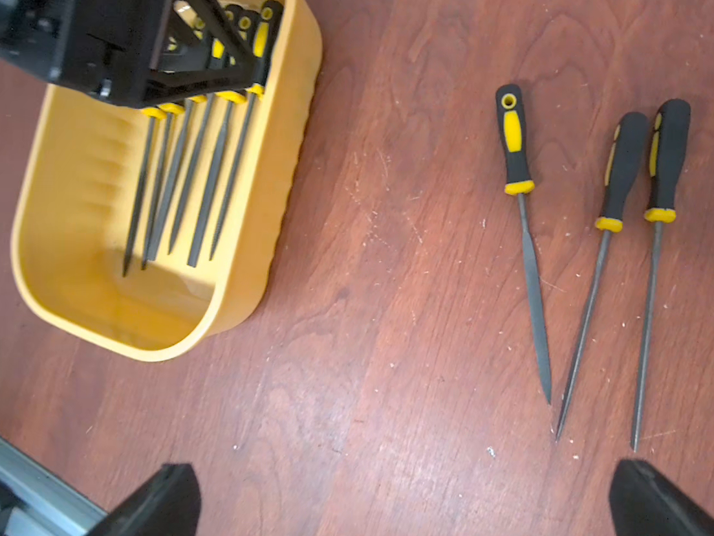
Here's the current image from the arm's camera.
| closer to camera (pixel (506,439) vs pixel (203,127)) | Pixel (506,439). |
| estimated depth of pixel (612,284) | 232 mm. |
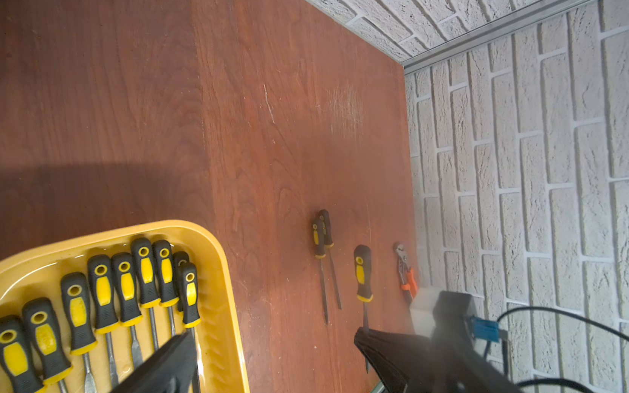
| closer to camera (pixel (595,374) vs pixel (323,306)) | Pixel (323,306). |
| estimated depth of pixel (78,331) | 203 mm. |
